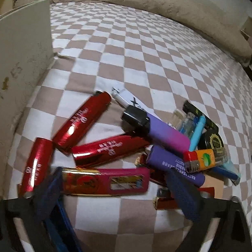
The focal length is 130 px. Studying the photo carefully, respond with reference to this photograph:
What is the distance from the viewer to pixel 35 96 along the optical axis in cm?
13.1

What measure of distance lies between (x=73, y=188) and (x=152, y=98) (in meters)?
0.147

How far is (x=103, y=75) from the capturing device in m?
0.169

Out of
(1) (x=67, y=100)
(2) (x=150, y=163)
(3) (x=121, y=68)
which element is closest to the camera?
(2) (x=150, y=163)

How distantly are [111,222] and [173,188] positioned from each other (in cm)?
6.5

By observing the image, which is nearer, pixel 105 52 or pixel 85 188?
pixel 85 188

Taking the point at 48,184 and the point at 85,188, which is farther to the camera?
the point at 85,188

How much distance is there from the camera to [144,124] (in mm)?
124

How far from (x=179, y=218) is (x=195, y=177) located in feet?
0.170

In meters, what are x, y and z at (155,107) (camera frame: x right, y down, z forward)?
(0.040, -0.025, 0.166)

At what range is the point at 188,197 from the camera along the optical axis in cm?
6.5

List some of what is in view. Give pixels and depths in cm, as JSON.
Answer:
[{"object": "orange lighter", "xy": [205, 160], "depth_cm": 11.6}, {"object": "pink-red lighter", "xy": [105, 181], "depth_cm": 9.6}]

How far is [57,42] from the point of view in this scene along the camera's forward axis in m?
0.194

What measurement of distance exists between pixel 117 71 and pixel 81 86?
2.48 inches

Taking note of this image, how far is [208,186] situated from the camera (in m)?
0.126

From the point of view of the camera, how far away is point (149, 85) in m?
0.184

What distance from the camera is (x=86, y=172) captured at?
0.094 meters

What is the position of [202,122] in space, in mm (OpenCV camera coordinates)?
(111, -6, 159)
